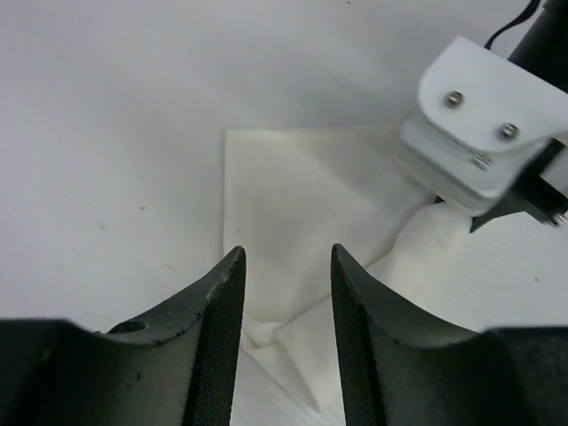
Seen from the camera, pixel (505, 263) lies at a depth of 28.2cm.
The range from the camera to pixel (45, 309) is 24.6cm.
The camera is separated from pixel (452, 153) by 12.5cm.
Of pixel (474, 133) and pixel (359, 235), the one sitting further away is pixel (359, 235).
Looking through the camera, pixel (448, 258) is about 28.0cm away.
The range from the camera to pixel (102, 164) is 28.1cm.
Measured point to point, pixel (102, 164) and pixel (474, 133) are 25.1cm apart.
